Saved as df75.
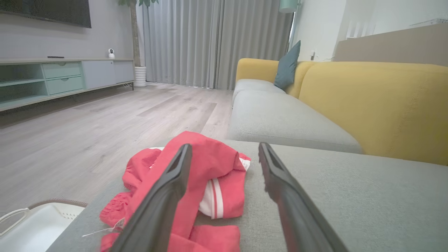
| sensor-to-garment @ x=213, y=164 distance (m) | 0.266 |
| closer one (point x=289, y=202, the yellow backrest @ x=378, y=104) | point x=289, y=202 |
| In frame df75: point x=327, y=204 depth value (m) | 0.302 |
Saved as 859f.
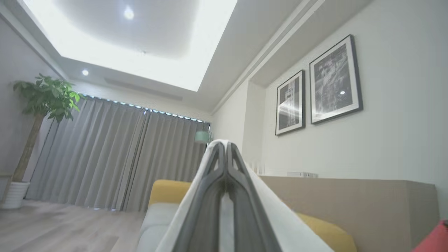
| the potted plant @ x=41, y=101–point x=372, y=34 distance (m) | 3.913 |
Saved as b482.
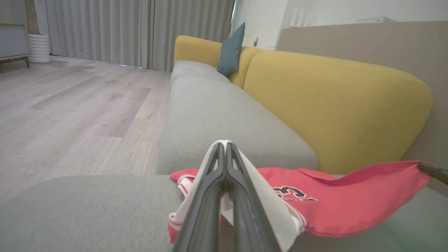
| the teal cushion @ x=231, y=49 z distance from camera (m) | 1.699 |
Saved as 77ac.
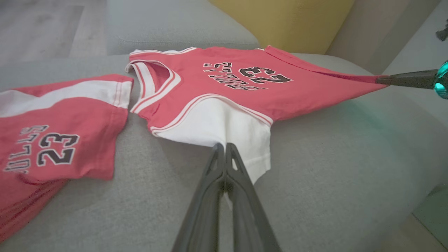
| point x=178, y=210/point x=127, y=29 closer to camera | point x=178, y=210 |
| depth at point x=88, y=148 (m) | 0.163 |
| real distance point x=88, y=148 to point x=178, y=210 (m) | 0.107 |
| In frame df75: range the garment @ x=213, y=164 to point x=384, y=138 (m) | 0.760 |
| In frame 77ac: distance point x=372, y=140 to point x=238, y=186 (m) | 0.353 |
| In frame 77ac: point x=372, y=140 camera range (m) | 0.305 |
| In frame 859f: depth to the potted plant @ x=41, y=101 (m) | 2.380 |
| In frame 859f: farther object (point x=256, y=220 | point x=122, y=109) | point x=122, y=109 |
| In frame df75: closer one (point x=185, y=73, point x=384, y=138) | point x=384, y=138 |
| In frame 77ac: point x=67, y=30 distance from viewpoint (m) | 1.191 |
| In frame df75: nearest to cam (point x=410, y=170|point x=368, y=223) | point x=368, y=223 |
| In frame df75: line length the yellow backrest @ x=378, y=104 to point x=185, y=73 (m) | 3.690 |
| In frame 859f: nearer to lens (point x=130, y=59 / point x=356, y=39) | point x=356, y=39 |
